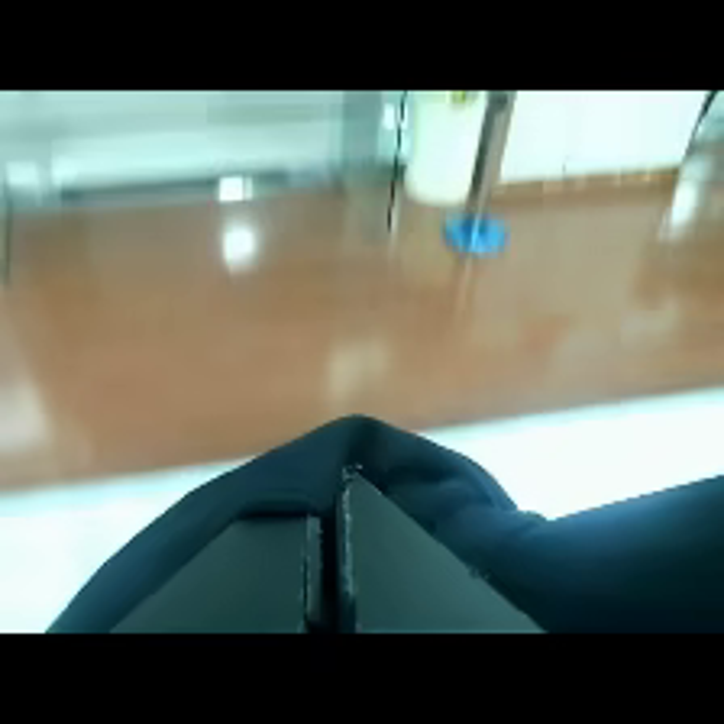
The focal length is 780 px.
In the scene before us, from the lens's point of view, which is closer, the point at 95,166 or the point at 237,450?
the point at 237,450

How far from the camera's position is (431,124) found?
135.2cm

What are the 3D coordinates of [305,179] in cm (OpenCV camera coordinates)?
(-5.9, -35.9, 142.7)

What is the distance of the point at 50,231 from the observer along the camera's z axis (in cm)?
123.8

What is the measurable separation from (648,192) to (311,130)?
0.643 m

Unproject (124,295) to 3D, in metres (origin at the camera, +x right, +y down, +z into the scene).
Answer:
(-0.308, -0.114, 1.124)

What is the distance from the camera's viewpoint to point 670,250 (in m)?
1.320

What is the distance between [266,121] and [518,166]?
0.477 meters

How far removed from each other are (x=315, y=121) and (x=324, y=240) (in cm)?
27.1

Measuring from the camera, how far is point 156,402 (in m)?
0.969

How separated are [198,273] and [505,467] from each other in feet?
1.801

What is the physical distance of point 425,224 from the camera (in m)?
1.337

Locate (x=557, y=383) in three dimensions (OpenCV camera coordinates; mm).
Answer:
(299, 11, 1057)

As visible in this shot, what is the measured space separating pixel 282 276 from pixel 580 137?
67.1cm

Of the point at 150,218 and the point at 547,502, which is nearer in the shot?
the point at 547,502

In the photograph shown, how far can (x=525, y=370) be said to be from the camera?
1.075m

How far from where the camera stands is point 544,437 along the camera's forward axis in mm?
976

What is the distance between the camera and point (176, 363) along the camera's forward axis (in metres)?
1.026

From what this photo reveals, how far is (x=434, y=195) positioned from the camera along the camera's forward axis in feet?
4.658

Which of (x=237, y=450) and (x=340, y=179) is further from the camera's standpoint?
(x=340, y=179)

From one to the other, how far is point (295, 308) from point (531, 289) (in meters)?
0.377
